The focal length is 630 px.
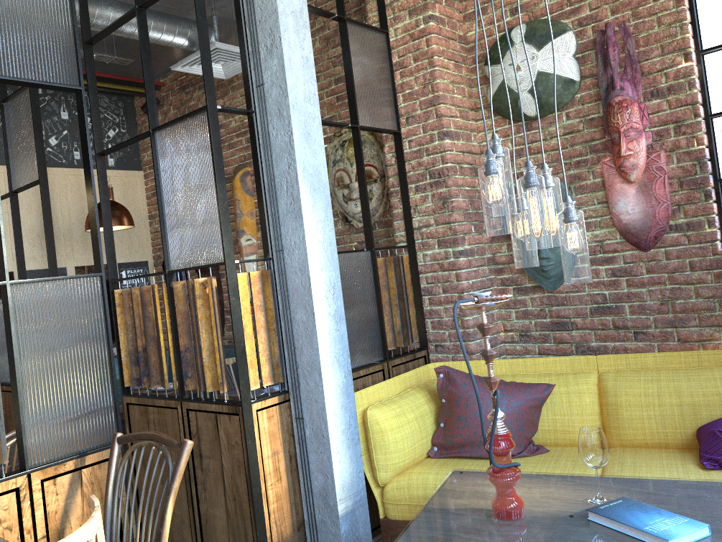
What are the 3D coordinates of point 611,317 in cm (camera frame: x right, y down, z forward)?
(130, 24, 345)

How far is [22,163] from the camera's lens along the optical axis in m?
3.77

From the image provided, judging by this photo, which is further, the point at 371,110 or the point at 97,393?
the point at 371,110

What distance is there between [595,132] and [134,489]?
2.80 metres

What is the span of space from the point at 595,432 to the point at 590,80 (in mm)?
2041

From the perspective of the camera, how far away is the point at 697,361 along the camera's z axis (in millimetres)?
3102

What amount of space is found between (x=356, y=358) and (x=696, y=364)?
157cm

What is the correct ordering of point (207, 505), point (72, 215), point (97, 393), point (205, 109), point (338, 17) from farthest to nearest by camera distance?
1. point (72, 215)
2. point (338, 17)
3. point (207, 505)
4. point (205, 109)
5. point (97, 393)

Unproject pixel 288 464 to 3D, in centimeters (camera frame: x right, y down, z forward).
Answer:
(-32, 85, 278)

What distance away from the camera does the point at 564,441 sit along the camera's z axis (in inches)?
123

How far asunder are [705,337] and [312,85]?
2198 millimetres

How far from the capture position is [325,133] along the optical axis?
4523mm

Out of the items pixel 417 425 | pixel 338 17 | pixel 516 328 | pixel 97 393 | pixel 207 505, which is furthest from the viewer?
pixel 516 328

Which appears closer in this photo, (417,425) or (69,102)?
(417,425)

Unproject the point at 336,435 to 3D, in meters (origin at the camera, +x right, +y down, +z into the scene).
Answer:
(-0.10, 0.70, 2.70)

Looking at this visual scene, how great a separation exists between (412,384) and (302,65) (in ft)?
5.59

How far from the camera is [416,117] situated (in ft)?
11.9

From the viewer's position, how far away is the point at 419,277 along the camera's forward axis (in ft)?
12.1

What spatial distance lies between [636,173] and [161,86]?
4.22 metres

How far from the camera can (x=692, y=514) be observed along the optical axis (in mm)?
1961

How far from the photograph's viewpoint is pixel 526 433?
3034 mm

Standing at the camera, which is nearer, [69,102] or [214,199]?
[214,199]

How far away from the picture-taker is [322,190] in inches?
109
